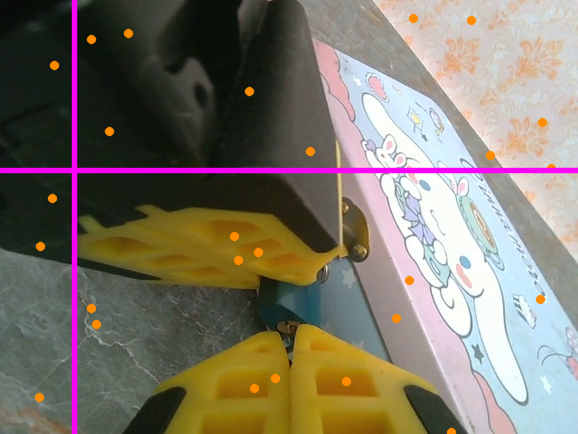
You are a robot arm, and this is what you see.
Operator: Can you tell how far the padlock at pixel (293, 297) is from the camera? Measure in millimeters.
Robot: 95 millimeters
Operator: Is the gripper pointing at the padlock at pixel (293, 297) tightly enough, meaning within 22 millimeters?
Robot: yes
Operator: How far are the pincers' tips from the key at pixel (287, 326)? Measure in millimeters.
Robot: 5 millimeters
